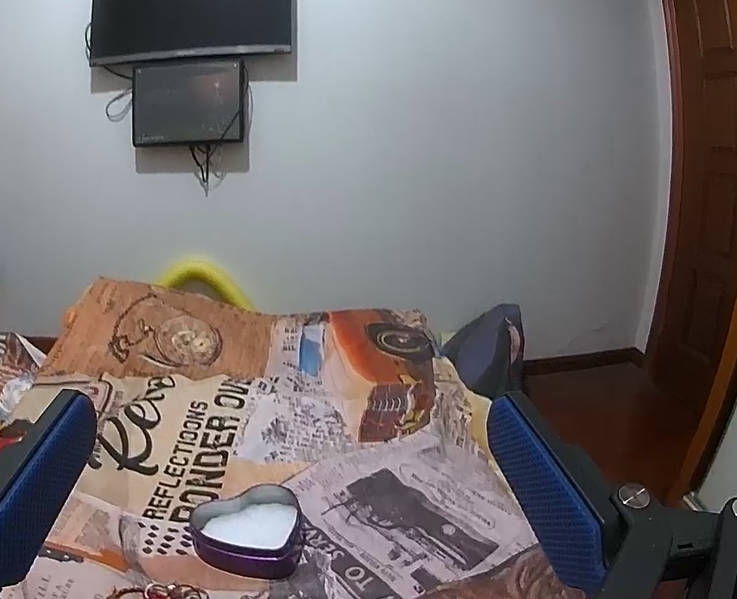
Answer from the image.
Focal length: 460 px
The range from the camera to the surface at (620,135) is 176 cm.
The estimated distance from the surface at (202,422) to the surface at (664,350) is 211 cm.
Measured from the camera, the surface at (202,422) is 54 cm away.
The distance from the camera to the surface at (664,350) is 187 cm.
